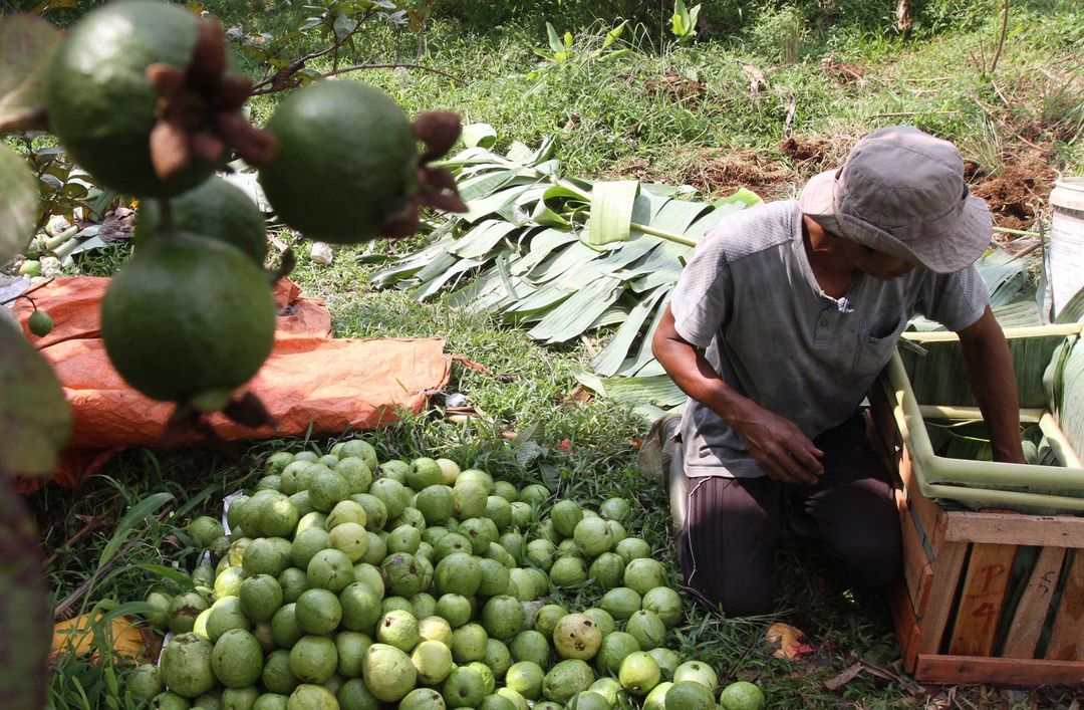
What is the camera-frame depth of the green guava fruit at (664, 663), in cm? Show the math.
Edge pixels: (653, 648), (671, 681)
Real size across the view ≈ 10.2 cm
Size in the image = sqrt((671 - 653)^2 + (681 - 648)^2) = 38 px
Focal length ≈ 930 px
Distance from the camera = focal length * real size / size in the image = 930 * 10.2 / 38 = 249.6 cm
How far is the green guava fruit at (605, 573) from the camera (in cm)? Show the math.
Edge pixels: (607, 552), (607, 589)
Real size across the view ≈ 11.7 cm
Size in the image = 589 - 552 = 37 px
Distance from the camera = focal length * real size / size in the image = 930 * 11.7 / 37 = 294.1 cm
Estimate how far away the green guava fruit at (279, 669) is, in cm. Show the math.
Edge pixels: (279, 649), (279, 694)
Real size across the view ≈ 11.3 cm
Size in the image = 694 - 649 = 45 px
Distance from the camera = focal length * real size / size in the image = 930 * 11.3 / 45 = 233.5 cm
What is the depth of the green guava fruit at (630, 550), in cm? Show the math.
Edge pixels: (614, 550), (651, 550)
Real size across the view ≈ 11.8 cm
Size in the image = 651 - 614 = 37 px
Distance from the camera = focal length * real size / size in the image = 930 * 11.8 / 37 = 296.6 cm
